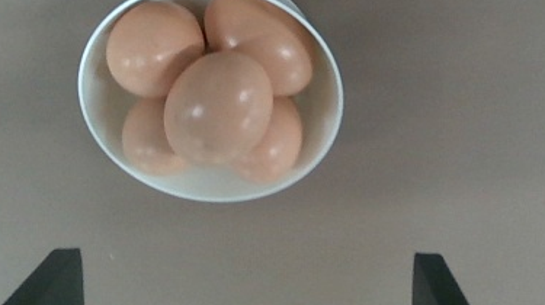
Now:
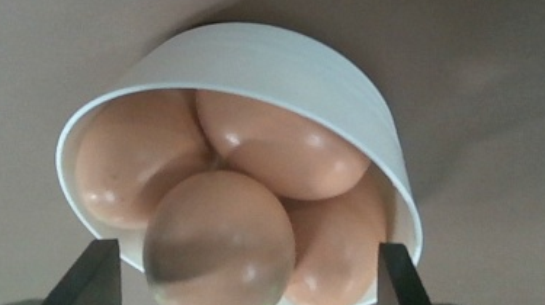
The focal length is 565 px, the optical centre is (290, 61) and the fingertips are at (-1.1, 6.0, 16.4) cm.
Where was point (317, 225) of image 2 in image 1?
[276, 111]
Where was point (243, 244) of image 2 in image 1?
[247, 99]
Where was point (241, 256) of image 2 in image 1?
[244, 107]
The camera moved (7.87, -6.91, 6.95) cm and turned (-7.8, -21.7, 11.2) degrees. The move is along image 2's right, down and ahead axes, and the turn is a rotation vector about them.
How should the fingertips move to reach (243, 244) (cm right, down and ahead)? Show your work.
Match in image 1: (247, 99)
Lens distortion: small
With the camera's turn undone = (247, 99) rotated by (7.8, 21.7, -11.2) degrees = (466, 8)
Disparity in y = 8 − 244 = -236 px
Pixels from centre = 8 − 61 = -53 px
Depth = (focal length × move down − pixels from centre × move ahead) ÷ disparity = (565 × (-6.91) − (-53) × 6.95) ÷ (-236) = (-3904.15 − (-368.35)) ÷ (-236) = -3535.8 ÷ (-236) = 15.0 cm
Right of the camera = (x − centre x) × depth ÷ focal length = (243 − 290) × 15.0 ÷ 565 = -1.2 cm
Down from the camera = (y − centre y) × depth ÷ focal length = (244 − 61) × 15.0 ÷ 565 = 4.9 cm
From the fingertips = (right, down, depth) − fingertips = (-1.2, 4.9, 15.0) − (-1.1, 6.0, 16.4) = (-0.1, -1.1, -1.4) cm
Between the fingers? maybe
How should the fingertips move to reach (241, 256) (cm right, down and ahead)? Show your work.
Match in image 1: (244, 107)
Lens distortion: small
With the camera's turn undone = (244, 107) rotated by (7.8, 21.7, -11.2) degrees = (465, 16)
Disparity in y = 16 − 256 = -240 px
Pixels from centre = 16 − 61 = -45 px
Depth = (focal length × move down − pixels from centre × move ahead) ÷ disparity = (565 × (-6.91) − (-45) × 6.95) ÷ (-240) = (-3904.15 − (-312.75)) ÷ (-240) = -3591.4 ÷ (-240) = 15.0 cm
Right of the camera = (x − centre x) × depth ÷ focal length = (241 − 290) × 15.0 ÷ 565 = -1.3 cm
Down from the camera = (y − centre y) × depth ÷ focal length = (256 − 61) × 15.0 ÷ 565 = 5.2 cm
From the fingertips = (right, down, depth) − fingertips = (-1.3, 5.2, 15.0) − (-1.1, 6.0, 16.4) = (-0.2, -0.8, -1.4) cm
Between the fingers? yes
